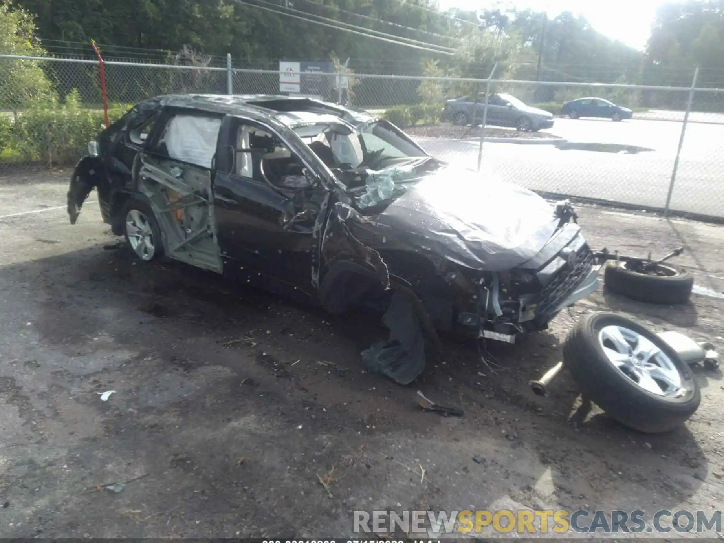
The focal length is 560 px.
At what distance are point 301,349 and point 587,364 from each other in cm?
212

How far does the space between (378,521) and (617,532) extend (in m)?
1.17

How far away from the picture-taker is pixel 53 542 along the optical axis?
2.57 m

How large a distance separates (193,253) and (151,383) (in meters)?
1.82

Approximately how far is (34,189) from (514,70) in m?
20.7

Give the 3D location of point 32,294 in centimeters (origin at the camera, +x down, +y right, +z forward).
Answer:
(22, -312, 533)

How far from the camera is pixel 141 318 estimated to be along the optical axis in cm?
497

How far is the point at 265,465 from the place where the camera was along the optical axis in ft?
10.3

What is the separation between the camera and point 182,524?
8.83ft

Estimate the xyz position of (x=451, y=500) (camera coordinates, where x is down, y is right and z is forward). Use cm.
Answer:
(119, 46, 292)

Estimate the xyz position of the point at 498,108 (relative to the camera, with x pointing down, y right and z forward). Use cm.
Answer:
(-634, 531, 2181)

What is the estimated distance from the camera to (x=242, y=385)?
394 cm

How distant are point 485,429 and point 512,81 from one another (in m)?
6.56

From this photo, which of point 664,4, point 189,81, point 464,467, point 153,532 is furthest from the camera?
point 664,4

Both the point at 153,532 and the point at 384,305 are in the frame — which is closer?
the point at 153,532

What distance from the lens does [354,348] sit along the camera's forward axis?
14.8 ft

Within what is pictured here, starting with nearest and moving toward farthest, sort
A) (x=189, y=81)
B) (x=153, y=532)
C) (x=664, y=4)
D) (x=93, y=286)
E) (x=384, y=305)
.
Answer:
1. (x=153, y=532)
2. (x=384, y=305)
3. (x=93, y=286)
4. (x=189, y=81)
5. (x=664, y=4)

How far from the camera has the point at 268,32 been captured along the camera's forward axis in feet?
127

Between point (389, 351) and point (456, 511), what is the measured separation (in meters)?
1.45

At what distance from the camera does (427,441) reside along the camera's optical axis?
3387 millimetres

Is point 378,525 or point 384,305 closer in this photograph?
point 378,525

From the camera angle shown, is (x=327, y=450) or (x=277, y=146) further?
(x=277, y=146)

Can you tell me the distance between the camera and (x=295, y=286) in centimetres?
463
